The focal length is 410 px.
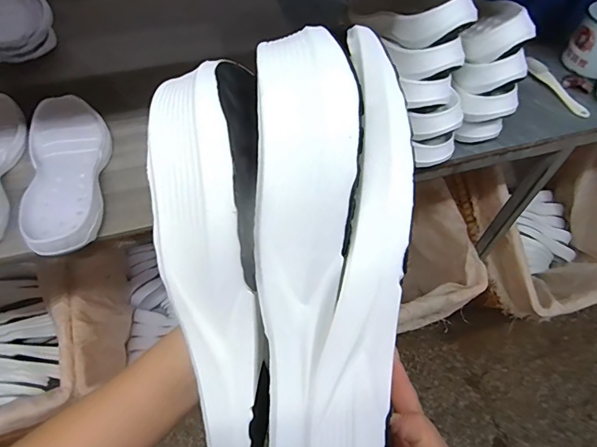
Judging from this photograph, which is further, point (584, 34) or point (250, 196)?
point (584, 34)

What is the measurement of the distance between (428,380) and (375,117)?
4.494 feet

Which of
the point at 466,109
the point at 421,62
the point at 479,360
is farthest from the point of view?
the point at 479,360

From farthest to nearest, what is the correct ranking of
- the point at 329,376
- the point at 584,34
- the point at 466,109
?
the point at 584,34 → the point at 466,109 → the point at 329,376

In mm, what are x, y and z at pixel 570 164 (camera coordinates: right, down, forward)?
(840, -182, 1243)

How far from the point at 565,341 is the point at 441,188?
804mm

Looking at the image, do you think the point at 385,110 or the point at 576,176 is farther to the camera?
the point at 576,176

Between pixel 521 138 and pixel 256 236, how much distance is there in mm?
604

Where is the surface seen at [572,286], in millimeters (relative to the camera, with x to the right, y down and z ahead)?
(754, 173, 1104)

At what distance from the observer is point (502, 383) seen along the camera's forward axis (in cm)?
133.8

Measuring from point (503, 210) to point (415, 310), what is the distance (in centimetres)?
29.5

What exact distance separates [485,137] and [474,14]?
0.192m

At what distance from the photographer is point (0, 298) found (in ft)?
3.579

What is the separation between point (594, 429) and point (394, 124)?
153.8 centimetres

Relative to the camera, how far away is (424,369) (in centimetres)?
138.1

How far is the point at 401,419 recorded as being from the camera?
22.3cm

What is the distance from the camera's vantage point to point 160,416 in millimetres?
322

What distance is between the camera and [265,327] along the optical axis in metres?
0.206

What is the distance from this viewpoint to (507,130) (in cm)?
64.1

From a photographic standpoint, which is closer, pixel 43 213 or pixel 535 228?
pixel 43 213

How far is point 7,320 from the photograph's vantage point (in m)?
1.085

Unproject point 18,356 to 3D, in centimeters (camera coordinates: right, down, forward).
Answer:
(-69.0, 33.0, 104.3)

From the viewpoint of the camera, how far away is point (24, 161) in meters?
0.625
